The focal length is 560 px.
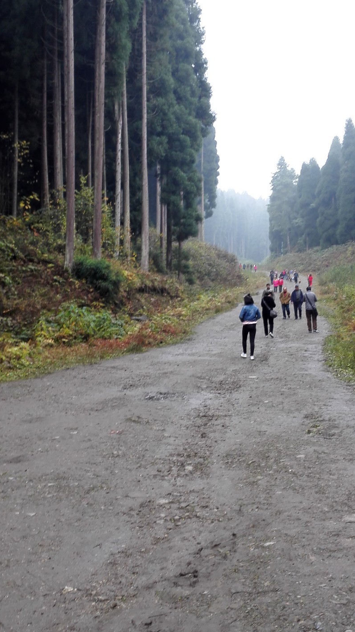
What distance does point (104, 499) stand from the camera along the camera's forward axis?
213 inches

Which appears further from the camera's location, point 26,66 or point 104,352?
point 26,66

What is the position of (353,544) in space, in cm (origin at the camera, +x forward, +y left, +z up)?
(433, -135, -175)

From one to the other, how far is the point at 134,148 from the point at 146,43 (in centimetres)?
554

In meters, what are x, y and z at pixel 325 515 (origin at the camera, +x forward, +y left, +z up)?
(4.86, -1.27, -1.71)

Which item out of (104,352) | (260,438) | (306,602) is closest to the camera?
(306,602)

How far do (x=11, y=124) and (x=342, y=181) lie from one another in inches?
2053

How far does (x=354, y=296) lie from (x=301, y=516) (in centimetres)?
2355

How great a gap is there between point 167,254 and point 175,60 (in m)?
11.7

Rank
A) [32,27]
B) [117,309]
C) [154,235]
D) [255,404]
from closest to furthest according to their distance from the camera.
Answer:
[255,404] < [117,309] < [32,27] < [154,235]

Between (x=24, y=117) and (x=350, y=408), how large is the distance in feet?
85.7

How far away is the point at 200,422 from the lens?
319 inches

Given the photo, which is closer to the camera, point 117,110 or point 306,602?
point 306,602

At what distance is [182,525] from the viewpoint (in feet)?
15.9

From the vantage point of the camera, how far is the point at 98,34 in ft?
69.6

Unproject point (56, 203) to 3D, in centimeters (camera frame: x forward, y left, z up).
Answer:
(2536, 541, 505)

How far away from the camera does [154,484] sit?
19.0 ft

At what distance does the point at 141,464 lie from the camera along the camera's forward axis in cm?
637

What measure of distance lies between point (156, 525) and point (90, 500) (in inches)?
32.9

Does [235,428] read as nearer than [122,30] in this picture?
Yes

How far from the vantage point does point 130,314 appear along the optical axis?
1989 centimetres

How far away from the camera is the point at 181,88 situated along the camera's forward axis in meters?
33.0

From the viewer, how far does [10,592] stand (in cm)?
392
